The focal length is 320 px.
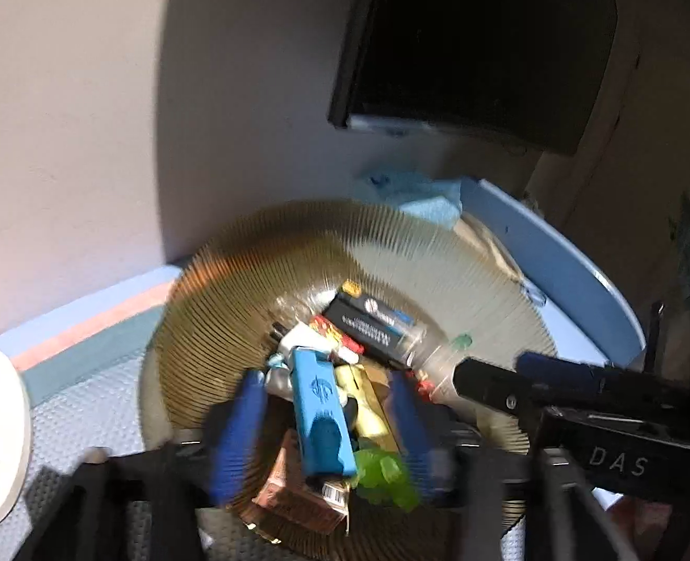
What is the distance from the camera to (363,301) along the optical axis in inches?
10.50

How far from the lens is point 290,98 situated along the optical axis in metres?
0.25

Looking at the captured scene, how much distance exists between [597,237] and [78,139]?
2266mm

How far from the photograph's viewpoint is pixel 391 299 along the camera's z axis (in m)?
0.30

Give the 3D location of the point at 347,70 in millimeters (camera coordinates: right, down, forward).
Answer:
(3, -124, 161)

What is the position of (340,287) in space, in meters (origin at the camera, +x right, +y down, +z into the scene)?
(-0.004, 0.006, 0.274)

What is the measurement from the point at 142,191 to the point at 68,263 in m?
0.09

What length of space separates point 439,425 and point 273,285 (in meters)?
0.19

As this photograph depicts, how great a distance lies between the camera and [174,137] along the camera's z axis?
0.666 feet

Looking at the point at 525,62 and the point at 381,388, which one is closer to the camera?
the point at 381,388

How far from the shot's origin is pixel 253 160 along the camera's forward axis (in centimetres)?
26.9

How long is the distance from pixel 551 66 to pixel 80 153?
21.20 inches

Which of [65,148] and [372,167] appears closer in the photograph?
[65,148]

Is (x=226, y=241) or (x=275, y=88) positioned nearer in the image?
(x=226, y=241)

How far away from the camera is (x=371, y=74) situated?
0.16m

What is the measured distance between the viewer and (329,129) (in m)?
0.30

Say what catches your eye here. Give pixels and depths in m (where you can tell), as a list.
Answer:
- ribbed amber glass bowl (379, 238)
- blue lighter (320, 414): 0.147 m

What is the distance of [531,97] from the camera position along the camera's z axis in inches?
12.55
